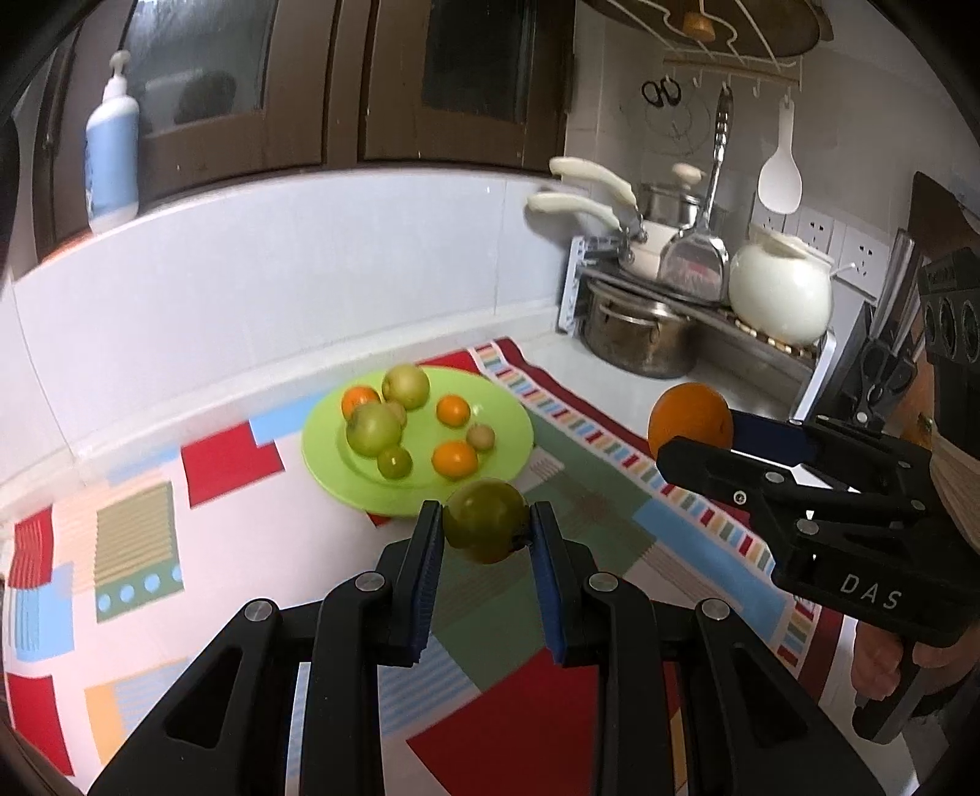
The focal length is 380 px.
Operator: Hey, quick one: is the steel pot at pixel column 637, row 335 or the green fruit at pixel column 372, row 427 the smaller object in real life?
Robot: green fruit
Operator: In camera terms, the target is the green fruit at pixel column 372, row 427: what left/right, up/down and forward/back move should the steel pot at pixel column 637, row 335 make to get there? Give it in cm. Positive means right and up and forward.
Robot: [-30.9, -12.1, -17.3]
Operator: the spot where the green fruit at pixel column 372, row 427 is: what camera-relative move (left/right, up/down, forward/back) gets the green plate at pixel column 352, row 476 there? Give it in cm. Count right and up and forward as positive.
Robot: [1.6, 4.2, 1.1]
